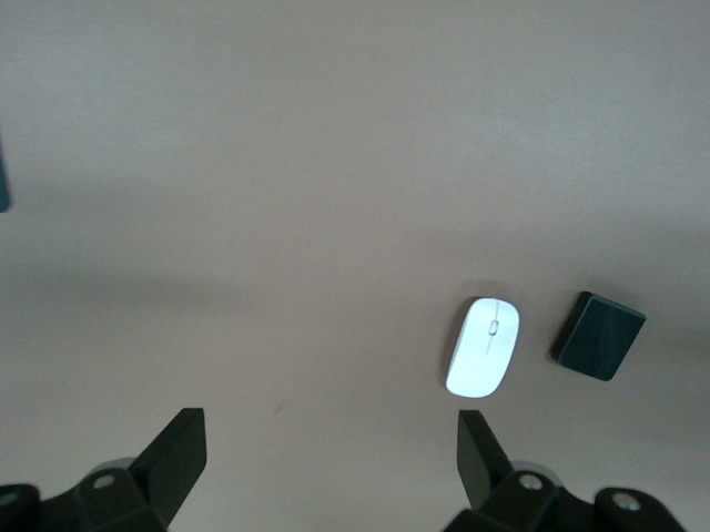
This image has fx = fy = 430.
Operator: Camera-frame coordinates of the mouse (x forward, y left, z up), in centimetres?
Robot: [43.7, -12.9, -7.6]
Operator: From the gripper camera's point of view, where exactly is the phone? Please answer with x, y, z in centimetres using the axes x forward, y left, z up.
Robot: [45.4, -25.6, -6.7]
